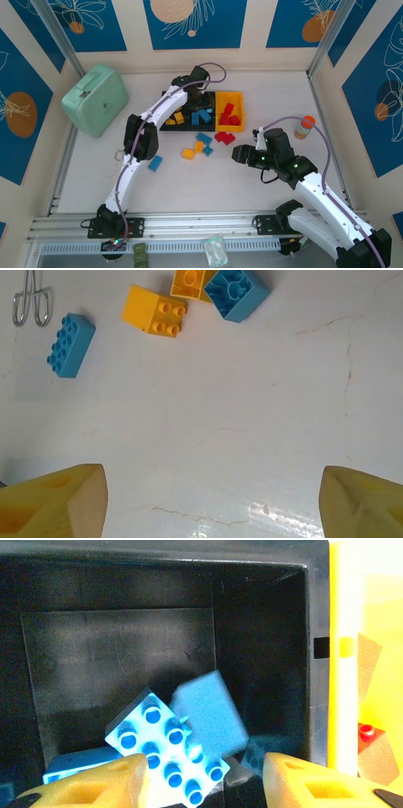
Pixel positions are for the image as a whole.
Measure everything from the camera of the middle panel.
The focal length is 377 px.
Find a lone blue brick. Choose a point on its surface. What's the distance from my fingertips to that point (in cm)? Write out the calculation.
Where the fingertips would meet: at (213, 483), depth ~ 9.4 cm
Lone blue brick: at (71, 345), depth ~ 38.8 cm
Forward = object depth - fingertip depth = 38.8 - 9.4 = 29.4 cm
Right of the fingertips ~ -14.3 cm
Down from the fingertips ~ -3.8 cm
Straight-line distance = sqrt(forward**2 + right**2 + down**2) = sqrt(29.4**2 + (-14.3)**2 + (-3.8)**2) = 32.9 cm
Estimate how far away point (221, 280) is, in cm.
27.0
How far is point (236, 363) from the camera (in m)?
0.274
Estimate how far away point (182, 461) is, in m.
0.299
